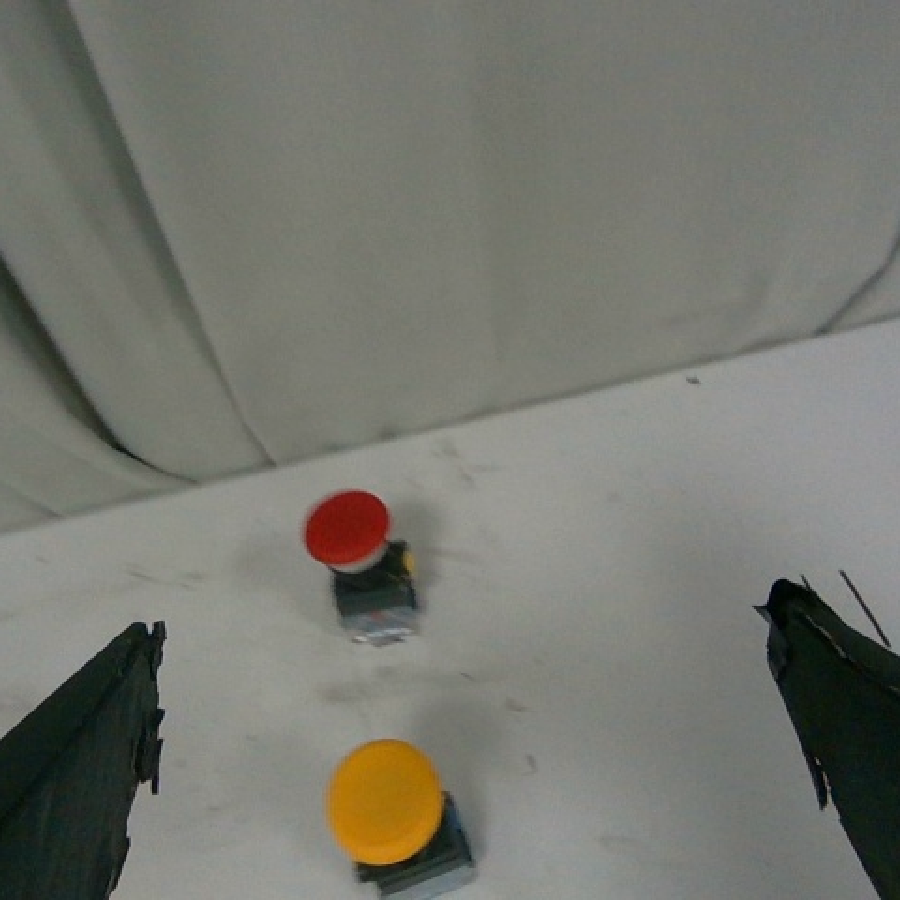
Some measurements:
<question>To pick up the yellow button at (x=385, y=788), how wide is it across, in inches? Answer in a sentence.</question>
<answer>Edge to edge, the yellow button at (x=385, y=788) spans 1.4 inches.</answer>
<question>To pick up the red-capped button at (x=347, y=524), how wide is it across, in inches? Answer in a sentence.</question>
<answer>Edge to edge, the red-capped button at (x=347, y=524) spans 1.4 inches.</answer>
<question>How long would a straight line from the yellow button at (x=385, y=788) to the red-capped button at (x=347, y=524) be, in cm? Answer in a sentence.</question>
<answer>The straight-line distance between the yellow button at (x=385, y=788) and the red-capped button at (x=347, y=524) is 10.9 centimetres.</answer>
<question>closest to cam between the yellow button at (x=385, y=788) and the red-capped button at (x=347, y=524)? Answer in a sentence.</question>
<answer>Of the two, the yellow button at (x=385, y=788) and the red-capped button at (x=347, y=524), the one nearest the camera is the yellow button.</answer>
